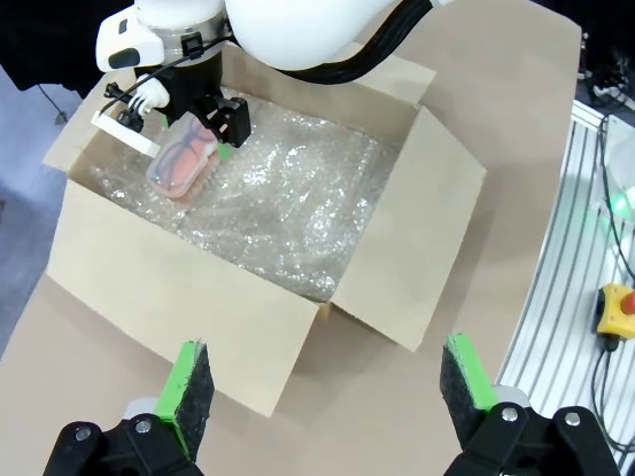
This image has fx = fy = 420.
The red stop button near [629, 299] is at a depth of 20.4in.
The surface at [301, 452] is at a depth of 16.7in.
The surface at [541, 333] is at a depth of 23.6in.
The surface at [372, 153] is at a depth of 20.8in.
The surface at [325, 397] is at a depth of 17.5in.
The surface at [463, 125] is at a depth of 21.9in.
